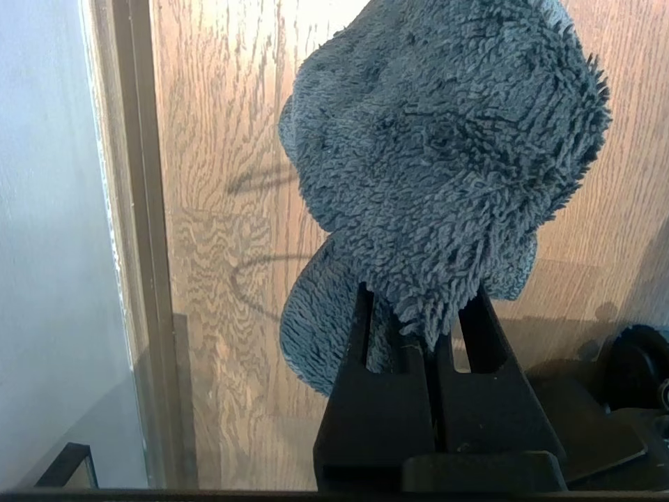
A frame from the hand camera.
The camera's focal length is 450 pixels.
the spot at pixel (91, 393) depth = 46cm
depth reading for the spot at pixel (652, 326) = 48cm
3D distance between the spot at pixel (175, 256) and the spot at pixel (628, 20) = 52cm
